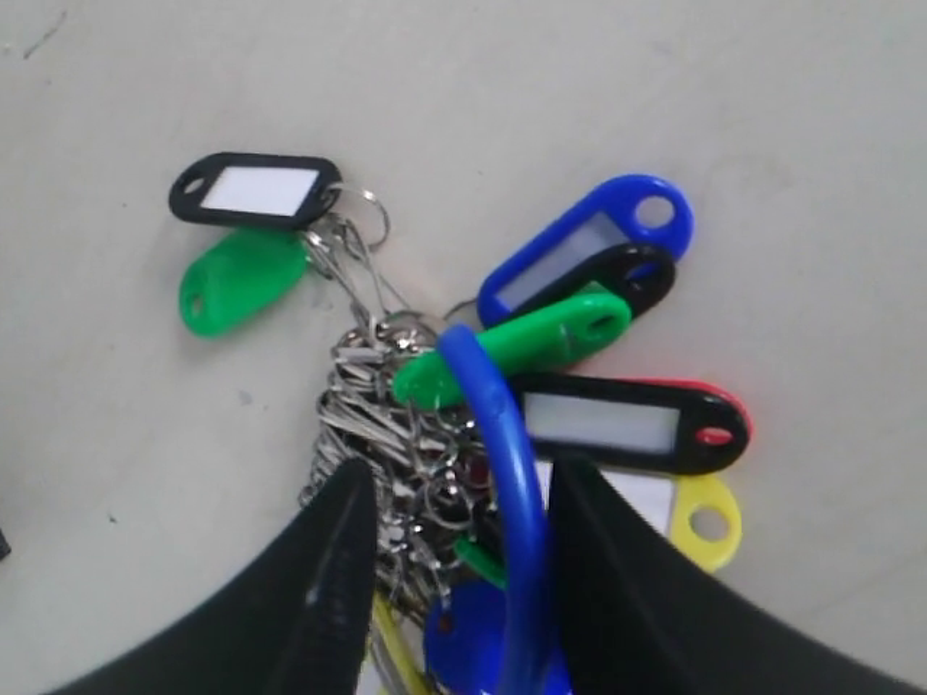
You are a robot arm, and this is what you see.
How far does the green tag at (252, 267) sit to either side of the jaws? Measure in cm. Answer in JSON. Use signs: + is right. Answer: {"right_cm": -5.2}
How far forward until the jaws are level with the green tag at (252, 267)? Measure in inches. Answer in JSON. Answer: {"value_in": 2.9}
